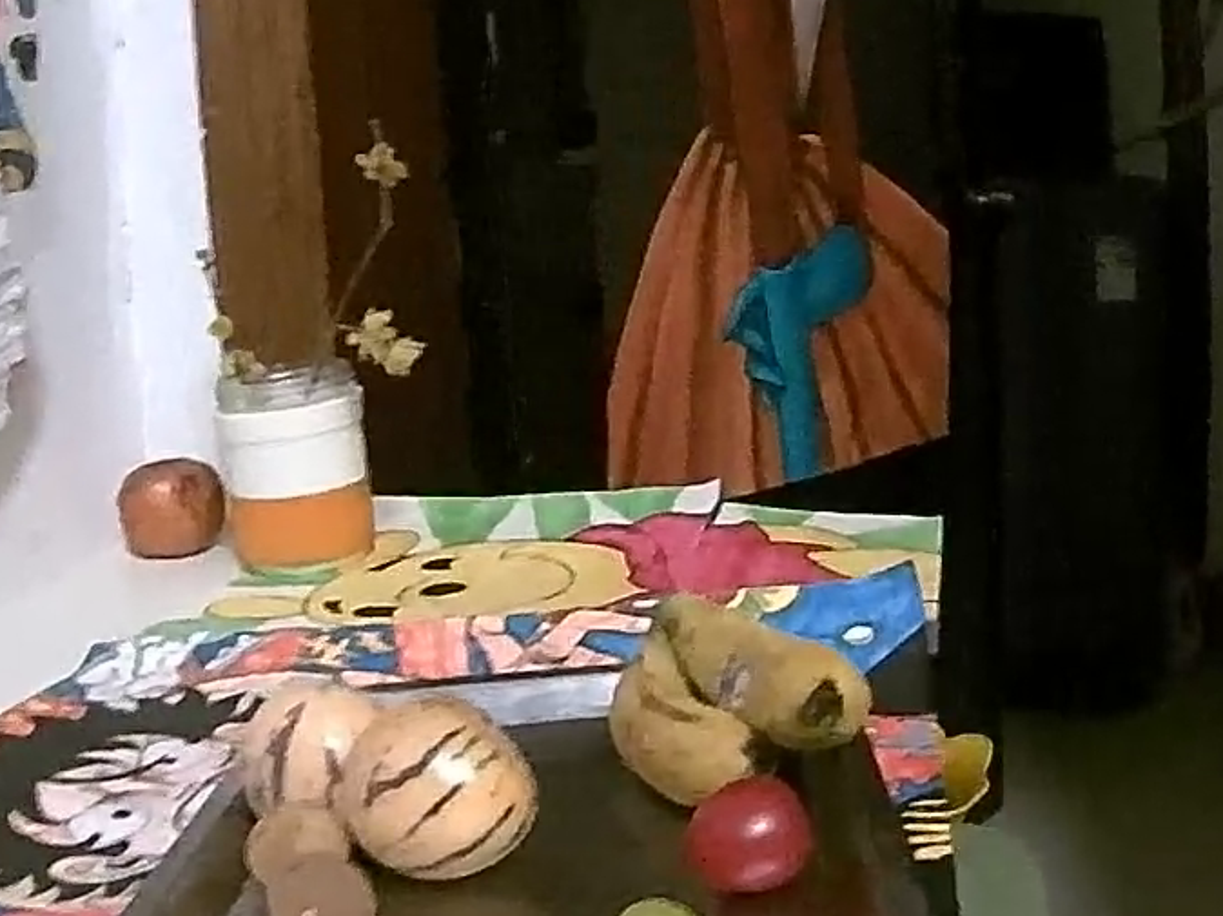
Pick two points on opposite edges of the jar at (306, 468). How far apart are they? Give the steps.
True size ~ 8.1 cm
Edges: (224, 477), (367, 463)
Apparent size = sqrt((367 - 224)**2 + (477 - 463)**2) = 144 px
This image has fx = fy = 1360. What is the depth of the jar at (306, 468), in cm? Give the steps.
Depth = focal length * true size / apparent size = 1360 * 8.1 / 144 = 76.5 cm
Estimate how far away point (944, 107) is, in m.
1.465
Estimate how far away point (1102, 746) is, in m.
1.996
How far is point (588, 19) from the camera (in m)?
1.055
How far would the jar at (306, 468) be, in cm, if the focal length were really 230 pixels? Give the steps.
Depth = focal length * true size / apparent size = 230 * 8.1 / 144 = 12.9 cm
